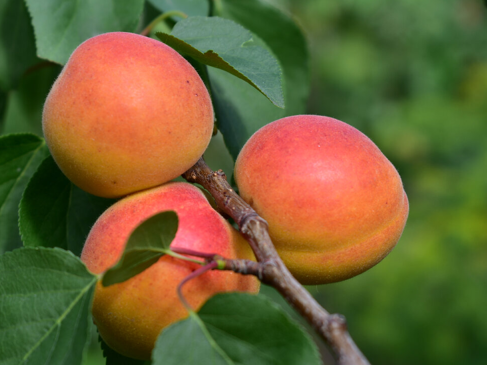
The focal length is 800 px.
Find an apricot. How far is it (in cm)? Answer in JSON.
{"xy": [161, 280], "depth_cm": 21.3}
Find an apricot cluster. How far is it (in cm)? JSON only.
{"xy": [163, 138], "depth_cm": 22.6}
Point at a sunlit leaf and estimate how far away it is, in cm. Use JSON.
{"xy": [144, 247], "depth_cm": 20.6}
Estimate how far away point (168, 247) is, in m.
0.210
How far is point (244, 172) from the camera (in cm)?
23.8
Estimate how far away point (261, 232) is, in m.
0.218
